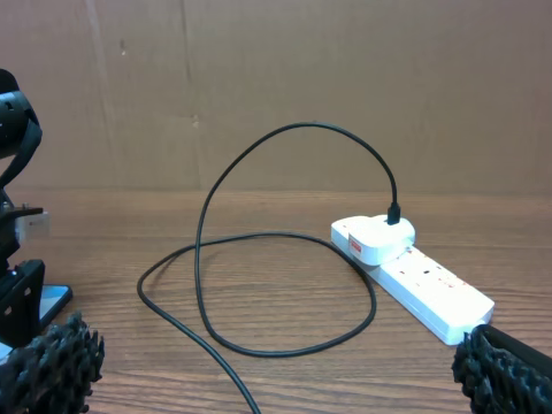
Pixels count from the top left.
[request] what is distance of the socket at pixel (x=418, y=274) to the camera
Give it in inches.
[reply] 15 inches
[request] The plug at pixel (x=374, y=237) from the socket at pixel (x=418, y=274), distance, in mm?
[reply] 57 millimetres
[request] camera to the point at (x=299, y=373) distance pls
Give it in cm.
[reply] 30 centimetres
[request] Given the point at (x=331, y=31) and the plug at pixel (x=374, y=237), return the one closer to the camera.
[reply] the plug at pixel (x=374, y=237)
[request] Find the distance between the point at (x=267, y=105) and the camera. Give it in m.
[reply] 0.58 metres
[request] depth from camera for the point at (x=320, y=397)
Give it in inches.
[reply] 11 inches
